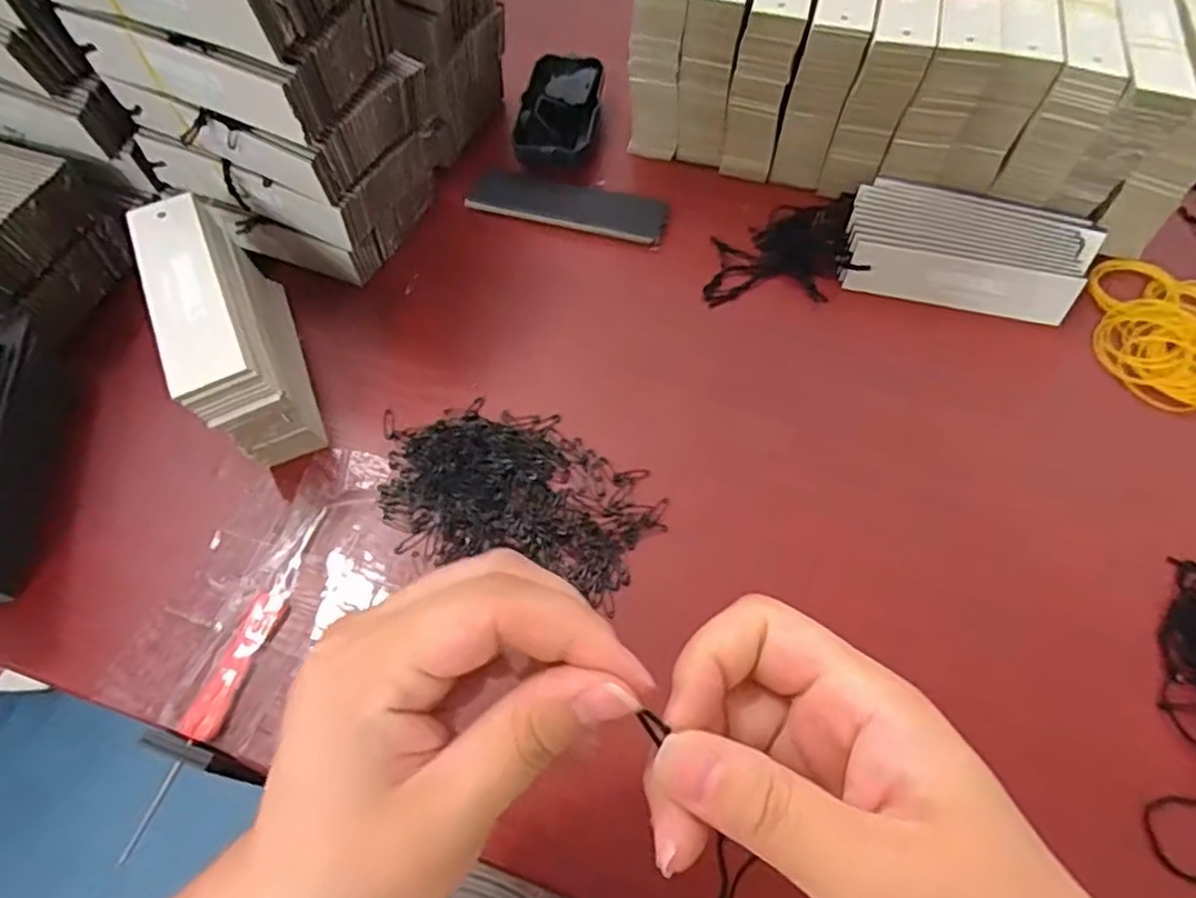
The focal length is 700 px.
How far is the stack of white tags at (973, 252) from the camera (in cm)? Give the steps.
Opposite edges: (848, 230), (1087, 274)
Real size ≈ 14.6 cm
Size in pixels = √((1087 − 848)² + (274 − 230)²) = 243 px
Distance from the camera = focal length × real size / size in pixels = 700 × 14.6 / 243 = 42.1 cm
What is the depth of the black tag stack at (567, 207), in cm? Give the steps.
Opposite edges: (473, 185), (665, 225)
Real size ≈ 12.8 cm
Size in pixels = √((665 − 473)² + (225 − 185)²) = 196 px
Distance from the camera = focal length × real size / size in pixels = 700 × 12.8 / 196 = 45.7 cm
